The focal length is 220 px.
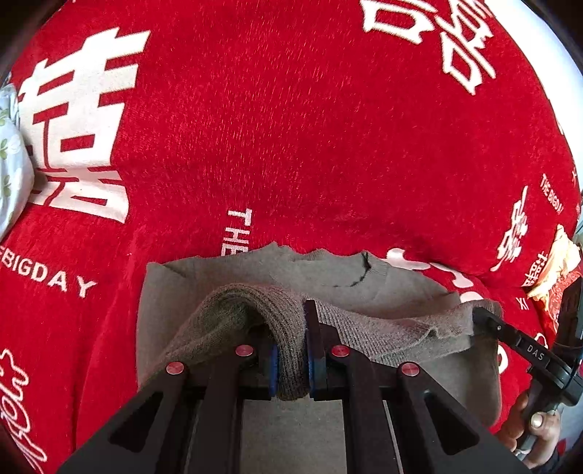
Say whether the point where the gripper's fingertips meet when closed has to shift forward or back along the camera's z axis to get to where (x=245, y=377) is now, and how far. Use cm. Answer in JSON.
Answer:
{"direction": "back", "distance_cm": 6.1}

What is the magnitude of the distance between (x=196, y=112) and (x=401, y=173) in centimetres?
23.8

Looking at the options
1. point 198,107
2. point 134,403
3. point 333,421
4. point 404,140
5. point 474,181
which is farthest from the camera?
point 474,181

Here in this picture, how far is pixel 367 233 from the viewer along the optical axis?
0.302 meters

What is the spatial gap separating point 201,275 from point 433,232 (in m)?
0.308

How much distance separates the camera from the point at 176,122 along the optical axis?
189mm

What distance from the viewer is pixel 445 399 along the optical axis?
0.049 meters

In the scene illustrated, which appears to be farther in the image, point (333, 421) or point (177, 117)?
point (177, 117)

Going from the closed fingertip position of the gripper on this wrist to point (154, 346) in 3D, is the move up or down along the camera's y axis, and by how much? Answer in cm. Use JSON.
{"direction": "down", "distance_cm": 4.5}

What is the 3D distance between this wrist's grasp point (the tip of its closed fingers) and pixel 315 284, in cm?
12.3

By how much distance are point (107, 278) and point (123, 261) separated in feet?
0.106

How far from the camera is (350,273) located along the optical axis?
0.933ft

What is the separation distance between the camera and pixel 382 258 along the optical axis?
35.0cm

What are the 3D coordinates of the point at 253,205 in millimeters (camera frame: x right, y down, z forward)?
(-52, -53, 269)

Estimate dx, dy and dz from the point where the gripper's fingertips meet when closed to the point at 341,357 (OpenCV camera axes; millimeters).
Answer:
(18, 6, -54)

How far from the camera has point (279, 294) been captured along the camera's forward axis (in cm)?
11.2

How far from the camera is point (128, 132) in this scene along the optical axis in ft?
0.610

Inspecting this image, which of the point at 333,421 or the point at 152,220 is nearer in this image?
the point at 333,421

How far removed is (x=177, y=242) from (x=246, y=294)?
0.196 m

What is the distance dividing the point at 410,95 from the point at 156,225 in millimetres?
362

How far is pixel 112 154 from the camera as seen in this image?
19.1 cm

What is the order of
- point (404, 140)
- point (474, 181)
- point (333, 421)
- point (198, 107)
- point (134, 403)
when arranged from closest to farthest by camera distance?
point (134, 403) < point (333, 421) < point (198, 107) < point (404, 140) < point (474, 181)

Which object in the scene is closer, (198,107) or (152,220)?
(198,107)

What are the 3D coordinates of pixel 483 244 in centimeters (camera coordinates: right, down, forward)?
(35.0, -0.8, 30.8)

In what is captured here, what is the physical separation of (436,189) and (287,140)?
197 mm

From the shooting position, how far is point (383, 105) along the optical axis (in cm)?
19.0

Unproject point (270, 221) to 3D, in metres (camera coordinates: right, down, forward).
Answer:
(-0.033, -0.037, 0.296)
